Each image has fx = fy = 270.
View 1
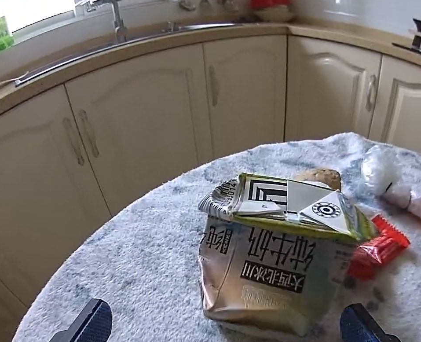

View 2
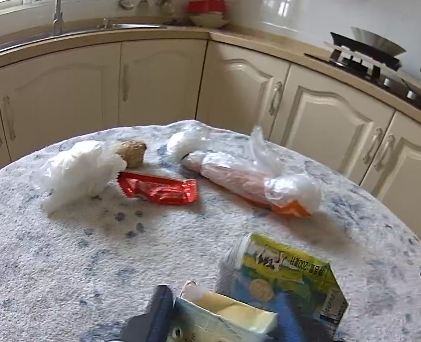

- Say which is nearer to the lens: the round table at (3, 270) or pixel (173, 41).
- the round table at (3, 270)
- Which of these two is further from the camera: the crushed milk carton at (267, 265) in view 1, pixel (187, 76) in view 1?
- pixel (187, 76) in view 1
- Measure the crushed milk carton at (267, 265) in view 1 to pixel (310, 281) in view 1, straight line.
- 2.0 centimeters
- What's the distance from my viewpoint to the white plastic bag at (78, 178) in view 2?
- 22.1 centimeters
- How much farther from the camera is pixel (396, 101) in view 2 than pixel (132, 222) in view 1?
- 51.0 centimeters
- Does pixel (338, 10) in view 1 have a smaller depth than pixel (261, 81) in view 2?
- no
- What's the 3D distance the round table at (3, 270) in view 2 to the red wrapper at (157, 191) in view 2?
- 15.2 centimeters
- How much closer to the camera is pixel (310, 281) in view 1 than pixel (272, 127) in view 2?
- 98.4 centimeters
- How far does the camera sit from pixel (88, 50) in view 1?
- 97.3 centimeters
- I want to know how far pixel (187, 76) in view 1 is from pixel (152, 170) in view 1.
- 31.7 centimeters
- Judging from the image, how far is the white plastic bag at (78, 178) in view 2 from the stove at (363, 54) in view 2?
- 103.3 centimeters
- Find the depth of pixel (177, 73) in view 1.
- 79.4 centimeters
